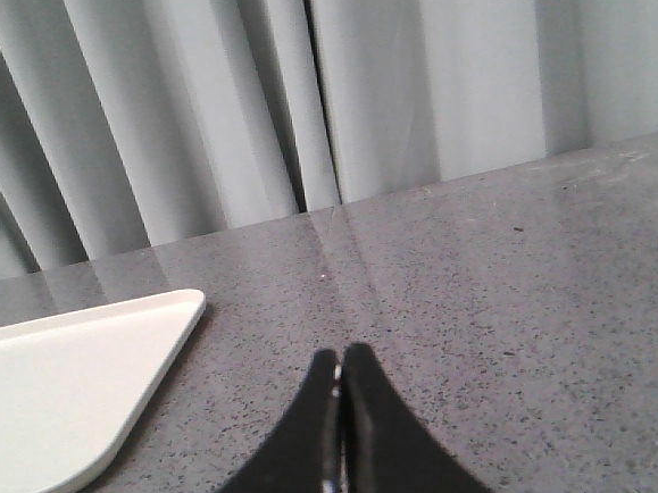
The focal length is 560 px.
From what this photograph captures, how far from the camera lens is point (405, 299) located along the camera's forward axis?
387mm

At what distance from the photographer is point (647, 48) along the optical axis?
59.7cm

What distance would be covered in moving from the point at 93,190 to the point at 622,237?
0.582 meters

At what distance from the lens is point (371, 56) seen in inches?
23.99

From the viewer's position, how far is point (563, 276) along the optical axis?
0.362m

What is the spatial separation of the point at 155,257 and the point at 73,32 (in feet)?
0.881

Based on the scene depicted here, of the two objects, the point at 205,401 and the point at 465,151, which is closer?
the point at 205,401

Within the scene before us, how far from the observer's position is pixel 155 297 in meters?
0.474

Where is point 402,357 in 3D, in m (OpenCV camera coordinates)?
(0.042, 0.063, 0.322)

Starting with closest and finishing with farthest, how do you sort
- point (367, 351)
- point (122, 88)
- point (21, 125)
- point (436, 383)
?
point (367, 351) < point (436, 383) < point (122, 88) < point (21, 125)

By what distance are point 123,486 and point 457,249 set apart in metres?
0.286

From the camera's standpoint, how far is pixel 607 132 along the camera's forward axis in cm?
64.7

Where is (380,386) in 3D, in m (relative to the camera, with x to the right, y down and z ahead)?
(0.009, 0.023, 0.094)

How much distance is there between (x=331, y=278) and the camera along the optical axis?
1.489 ft

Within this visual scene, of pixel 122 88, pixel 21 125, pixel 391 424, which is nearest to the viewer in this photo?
pixel 391 424

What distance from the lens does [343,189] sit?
655mm

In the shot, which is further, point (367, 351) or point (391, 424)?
point (367, 351)

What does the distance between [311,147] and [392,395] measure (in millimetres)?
560

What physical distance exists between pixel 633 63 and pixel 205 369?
0.555m

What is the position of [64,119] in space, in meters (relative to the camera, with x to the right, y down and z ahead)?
(-0.309, -0.148, 0.662)

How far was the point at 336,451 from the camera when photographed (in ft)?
0.258

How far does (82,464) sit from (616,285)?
0.317 metres
